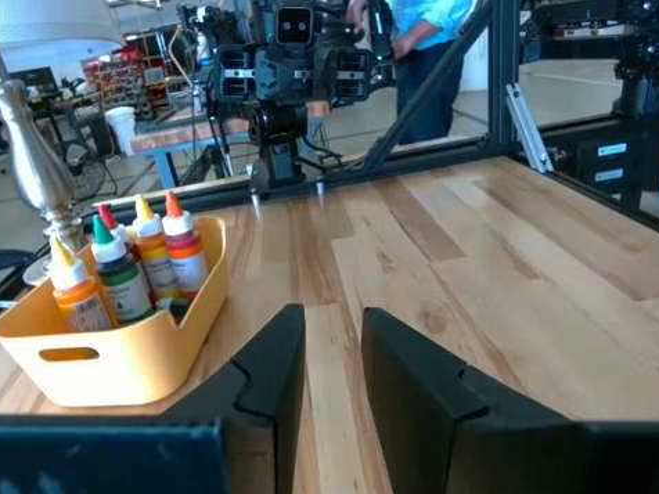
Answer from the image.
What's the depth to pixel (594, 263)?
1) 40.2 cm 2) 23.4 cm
1
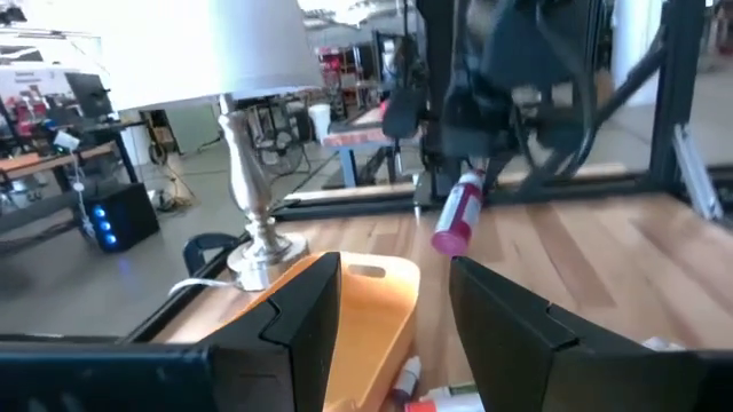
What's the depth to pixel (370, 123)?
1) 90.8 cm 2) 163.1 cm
2
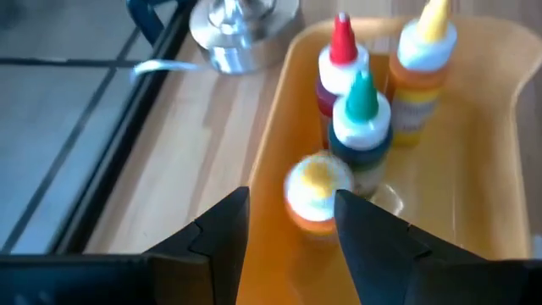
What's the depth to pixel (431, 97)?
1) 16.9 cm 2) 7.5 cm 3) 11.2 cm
1
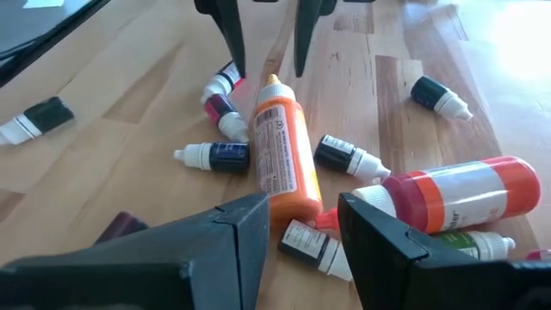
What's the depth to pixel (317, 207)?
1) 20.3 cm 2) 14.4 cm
2
